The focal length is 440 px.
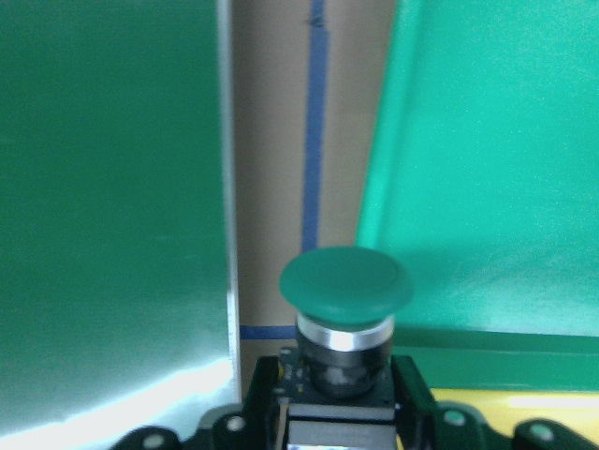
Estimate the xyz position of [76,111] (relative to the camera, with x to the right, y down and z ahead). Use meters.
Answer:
(-0.080, -0.040, 0.154)

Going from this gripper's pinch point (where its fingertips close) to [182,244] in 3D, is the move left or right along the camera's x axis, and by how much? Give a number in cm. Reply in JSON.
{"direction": "left", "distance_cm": 5.9}

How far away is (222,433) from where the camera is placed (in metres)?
0.108

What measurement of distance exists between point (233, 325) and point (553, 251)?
0.643 feet

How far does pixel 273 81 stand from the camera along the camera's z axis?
21.9 centimetres

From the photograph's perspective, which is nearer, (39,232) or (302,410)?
(302,410)

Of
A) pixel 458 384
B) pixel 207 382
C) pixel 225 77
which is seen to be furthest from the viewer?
pixel 458 384

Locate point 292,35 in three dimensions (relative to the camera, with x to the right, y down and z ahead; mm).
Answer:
(-4, -92, 212)

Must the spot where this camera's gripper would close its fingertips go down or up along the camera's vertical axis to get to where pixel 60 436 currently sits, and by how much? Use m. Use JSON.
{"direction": "down", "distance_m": 0.043}

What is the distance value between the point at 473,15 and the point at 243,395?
0.255m

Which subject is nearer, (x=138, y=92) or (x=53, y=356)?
(x=138, y=92)

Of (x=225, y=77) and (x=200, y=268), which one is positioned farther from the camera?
(x=200, y=268)

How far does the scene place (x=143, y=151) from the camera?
0.524 ft

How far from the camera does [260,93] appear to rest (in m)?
0.221

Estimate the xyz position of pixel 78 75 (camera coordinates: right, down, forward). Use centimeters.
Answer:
(-7.7, -5.2, 15.1)

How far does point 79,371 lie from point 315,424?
0.122m

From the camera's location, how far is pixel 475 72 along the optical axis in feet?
0.720

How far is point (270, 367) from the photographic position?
14.7 centimetres

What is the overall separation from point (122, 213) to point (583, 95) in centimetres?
23.4

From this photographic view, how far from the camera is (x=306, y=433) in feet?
0.417

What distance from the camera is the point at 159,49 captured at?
14.8cm

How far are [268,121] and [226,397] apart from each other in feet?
0.451

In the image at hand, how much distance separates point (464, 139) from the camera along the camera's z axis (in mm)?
232

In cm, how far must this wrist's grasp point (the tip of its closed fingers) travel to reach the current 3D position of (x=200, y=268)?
6.8

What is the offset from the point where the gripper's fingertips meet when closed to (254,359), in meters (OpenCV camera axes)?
(-0.042, 0.029, 0.121)

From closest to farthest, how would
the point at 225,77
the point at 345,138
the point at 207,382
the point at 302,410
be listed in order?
the point at 302,410, the point at 225,77, the point at 207,382, the point at 345,138

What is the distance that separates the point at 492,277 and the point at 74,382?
0.761ft
